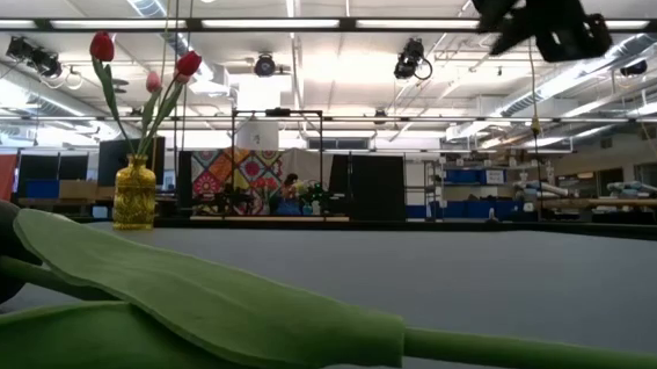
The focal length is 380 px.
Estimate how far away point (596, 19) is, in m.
0.320
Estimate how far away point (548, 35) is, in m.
0.374
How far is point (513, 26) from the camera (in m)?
0.323
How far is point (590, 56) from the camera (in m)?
0.344
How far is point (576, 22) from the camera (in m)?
0.316
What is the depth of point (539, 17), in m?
0.306
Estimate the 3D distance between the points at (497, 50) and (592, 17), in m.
0.102
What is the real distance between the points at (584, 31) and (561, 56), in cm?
2.8
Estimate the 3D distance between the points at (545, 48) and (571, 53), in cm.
2.5
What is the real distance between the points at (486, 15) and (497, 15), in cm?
1.0
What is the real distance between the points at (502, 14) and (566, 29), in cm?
9.5
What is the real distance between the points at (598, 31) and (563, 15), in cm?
4.2
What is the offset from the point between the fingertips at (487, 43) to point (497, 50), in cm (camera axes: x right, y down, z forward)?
0.9, 0.5, 0.2
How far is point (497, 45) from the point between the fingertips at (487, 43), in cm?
1.3
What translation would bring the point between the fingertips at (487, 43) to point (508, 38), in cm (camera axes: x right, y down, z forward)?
1.8, -0.4, 0.2
